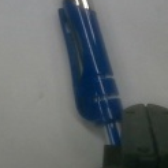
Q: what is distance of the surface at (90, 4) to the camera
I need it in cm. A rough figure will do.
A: It's roughly 12 cm from the lens.
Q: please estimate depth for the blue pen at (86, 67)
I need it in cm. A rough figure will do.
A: The camera is 11 cm from the blue pen at (86, 67).
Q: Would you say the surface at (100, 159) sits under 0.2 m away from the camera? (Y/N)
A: Y
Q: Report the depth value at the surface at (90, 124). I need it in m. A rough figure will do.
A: I'd estimate 0.11 m.
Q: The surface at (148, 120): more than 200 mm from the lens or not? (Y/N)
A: N
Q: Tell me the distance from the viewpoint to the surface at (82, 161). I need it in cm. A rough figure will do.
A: 11 cm, roughly.
